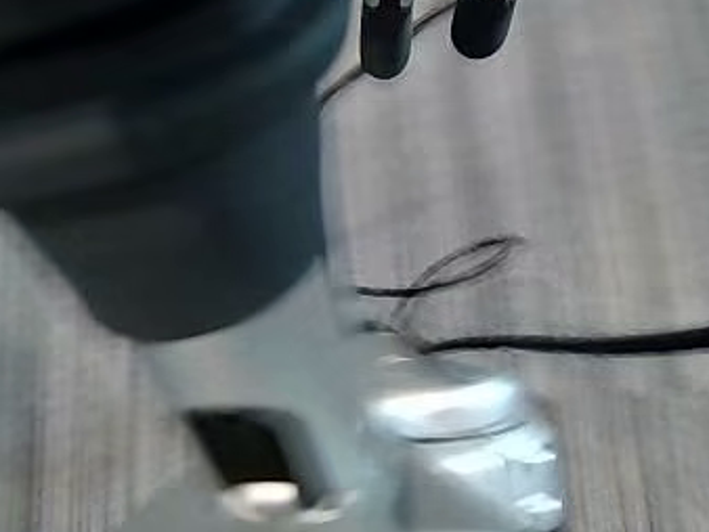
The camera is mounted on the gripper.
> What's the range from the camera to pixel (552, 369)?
56.9 centimeters
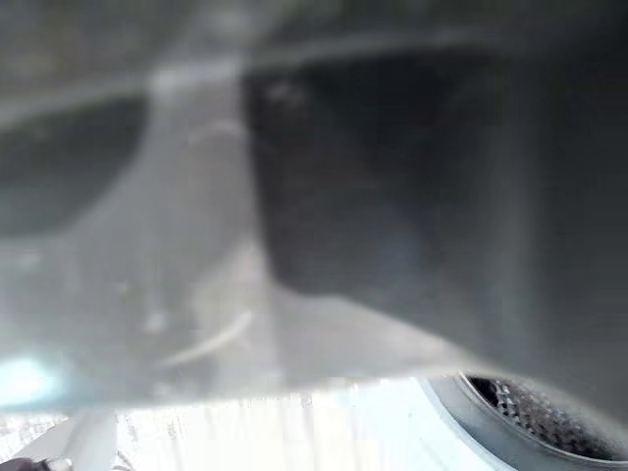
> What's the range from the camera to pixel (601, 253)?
7.9 centimeters
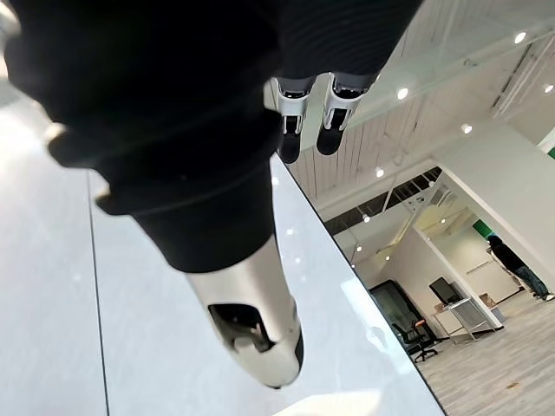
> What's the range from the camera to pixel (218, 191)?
5.4 centimeters
